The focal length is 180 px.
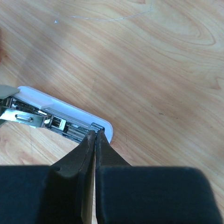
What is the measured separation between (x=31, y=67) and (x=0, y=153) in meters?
0.109

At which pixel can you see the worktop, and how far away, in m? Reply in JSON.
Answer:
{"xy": [180, 60], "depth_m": 0.146}

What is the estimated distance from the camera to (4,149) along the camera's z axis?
0.204m

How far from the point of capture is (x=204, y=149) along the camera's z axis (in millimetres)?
152

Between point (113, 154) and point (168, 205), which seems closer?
point (168, 205)

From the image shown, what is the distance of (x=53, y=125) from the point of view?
159mm

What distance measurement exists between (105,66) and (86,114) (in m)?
0.046

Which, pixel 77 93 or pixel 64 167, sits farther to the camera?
pixel 77 93

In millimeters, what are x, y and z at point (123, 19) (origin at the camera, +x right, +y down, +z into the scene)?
(9, -77, 151)

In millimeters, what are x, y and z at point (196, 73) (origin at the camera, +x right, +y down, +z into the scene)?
(66, -30, 144)

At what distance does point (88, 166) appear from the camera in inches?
3.04

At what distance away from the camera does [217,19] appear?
0.135 meters

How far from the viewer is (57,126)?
0.159 meters

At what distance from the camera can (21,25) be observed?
0.174 meters

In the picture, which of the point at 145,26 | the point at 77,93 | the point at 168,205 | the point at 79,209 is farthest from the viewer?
the point at 77,93

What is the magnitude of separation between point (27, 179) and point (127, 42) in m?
0.143

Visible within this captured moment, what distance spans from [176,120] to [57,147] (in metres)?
0.119

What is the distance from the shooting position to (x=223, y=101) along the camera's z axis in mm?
143
